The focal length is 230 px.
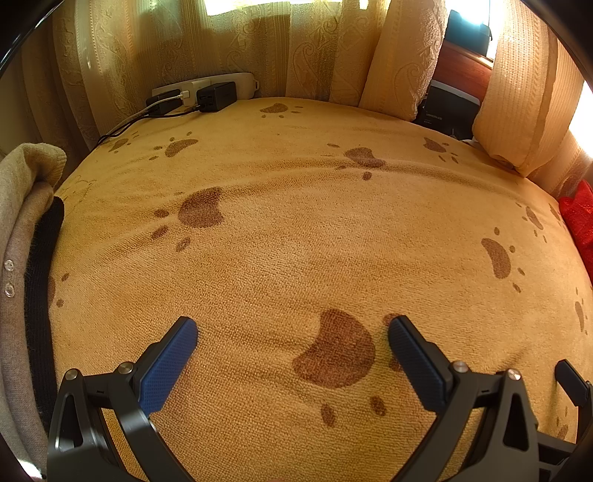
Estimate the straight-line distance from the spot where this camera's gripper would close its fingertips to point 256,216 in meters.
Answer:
0.071

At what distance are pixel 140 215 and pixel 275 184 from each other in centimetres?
12.0

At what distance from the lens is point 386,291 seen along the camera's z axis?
0.123 metres

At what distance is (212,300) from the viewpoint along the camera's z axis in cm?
12.0

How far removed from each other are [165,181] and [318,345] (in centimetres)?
19.5

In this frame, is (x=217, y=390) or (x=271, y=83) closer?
(x=217, y=390)

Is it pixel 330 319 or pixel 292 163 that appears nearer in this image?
pixel 330 319

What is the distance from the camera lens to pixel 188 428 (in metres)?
0.078

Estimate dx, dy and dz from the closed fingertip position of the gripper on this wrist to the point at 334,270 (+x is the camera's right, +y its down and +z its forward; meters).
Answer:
(0.025, -0.024, 0.001)

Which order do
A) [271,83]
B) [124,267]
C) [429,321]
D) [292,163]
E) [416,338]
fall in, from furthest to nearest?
[271,83] > [292,163] > [124,267] > [429,321] > [416,338]

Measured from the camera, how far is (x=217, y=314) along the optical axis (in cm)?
11.6

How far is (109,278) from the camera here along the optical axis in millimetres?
126

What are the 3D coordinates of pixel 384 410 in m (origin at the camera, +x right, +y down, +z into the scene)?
(0.045, 0.076, 0.084)

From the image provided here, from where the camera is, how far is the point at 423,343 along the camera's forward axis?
0.253ft

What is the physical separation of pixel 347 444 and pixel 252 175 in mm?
199

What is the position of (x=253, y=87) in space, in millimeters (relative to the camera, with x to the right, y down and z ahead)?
(-68, -293, 323)

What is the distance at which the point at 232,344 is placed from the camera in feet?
0.349

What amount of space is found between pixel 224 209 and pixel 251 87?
1.000ft

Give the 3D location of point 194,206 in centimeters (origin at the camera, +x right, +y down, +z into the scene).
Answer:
(-7.7, -3.7, 16.5)

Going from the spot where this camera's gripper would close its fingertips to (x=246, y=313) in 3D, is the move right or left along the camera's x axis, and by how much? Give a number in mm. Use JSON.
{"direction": "left", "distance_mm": 24}

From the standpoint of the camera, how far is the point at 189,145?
228 millimetres

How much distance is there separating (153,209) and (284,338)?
150 mm

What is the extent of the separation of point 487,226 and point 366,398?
18.8 cm

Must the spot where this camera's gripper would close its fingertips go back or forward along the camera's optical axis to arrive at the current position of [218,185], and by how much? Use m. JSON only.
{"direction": "forward", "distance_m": 0.049}

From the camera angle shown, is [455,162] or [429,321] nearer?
[429,321]

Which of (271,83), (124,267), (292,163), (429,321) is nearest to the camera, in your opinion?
(429,321)

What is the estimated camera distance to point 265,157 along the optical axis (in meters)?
0.203
